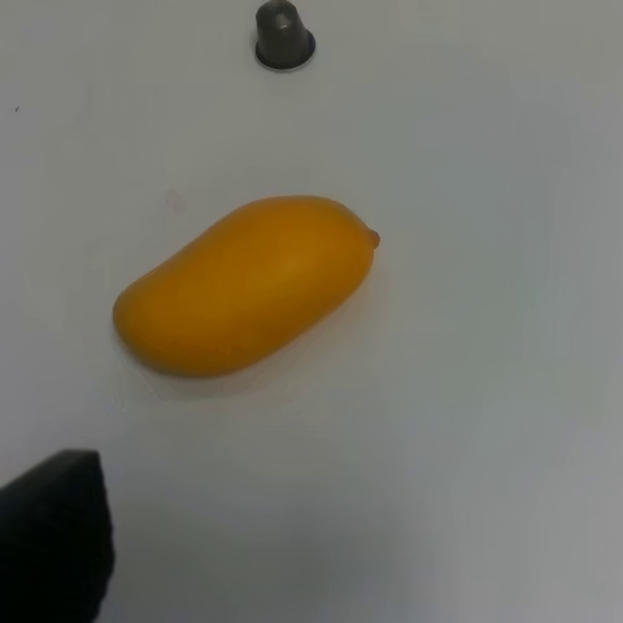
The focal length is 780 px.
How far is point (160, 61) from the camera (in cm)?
46.9
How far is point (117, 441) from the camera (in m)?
0.362
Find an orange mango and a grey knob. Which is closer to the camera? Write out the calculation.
Orange mango: at (244, 286), depth ~ 33.9 cm
Grey knob: at (284, 33), depth ~ 44.2 cm
Depths: 33.9 < 44.2
Closer: orange mango
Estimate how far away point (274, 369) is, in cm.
37.6
